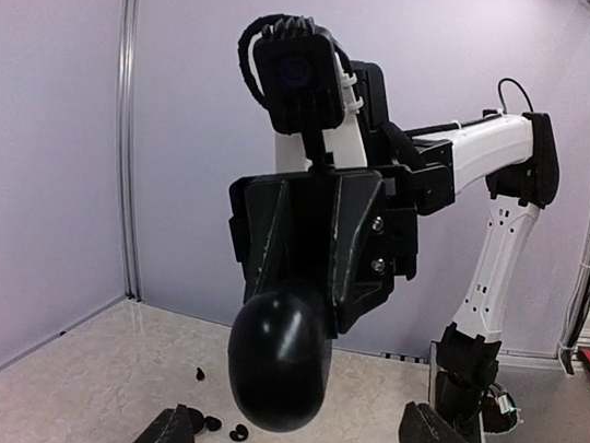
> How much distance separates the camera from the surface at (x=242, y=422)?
50.1 centimeters
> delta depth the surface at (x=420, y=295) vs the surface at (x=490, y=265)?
26.5 centimeters
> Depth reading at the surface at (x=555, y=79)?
55.6 centimeters
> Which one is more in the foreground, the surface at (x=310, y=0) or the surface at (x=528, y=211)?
the surface at (x=528, y=211)
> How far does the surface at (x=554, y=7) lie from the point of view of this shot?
52.2 centimeters
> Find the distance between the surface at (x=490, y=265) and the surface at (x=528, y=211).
8.6 centimeters
